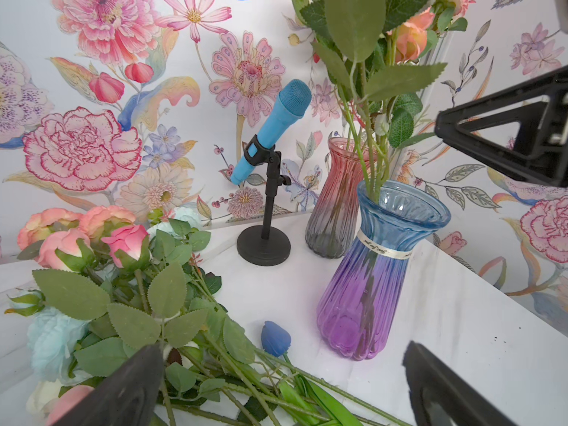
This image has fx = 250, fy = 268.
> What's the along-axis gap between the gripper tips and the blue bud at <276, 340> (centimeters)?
Estimated 15.9 cm.
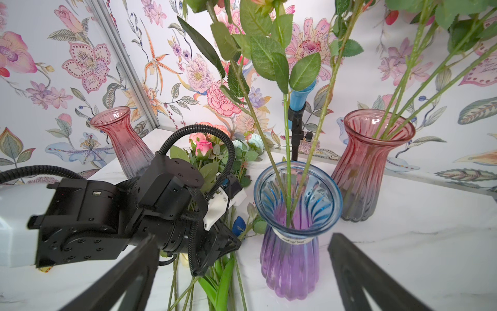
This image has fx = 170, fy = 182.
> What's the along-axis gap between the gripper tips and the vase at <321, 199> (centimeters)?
Estimated 10.9 cm.
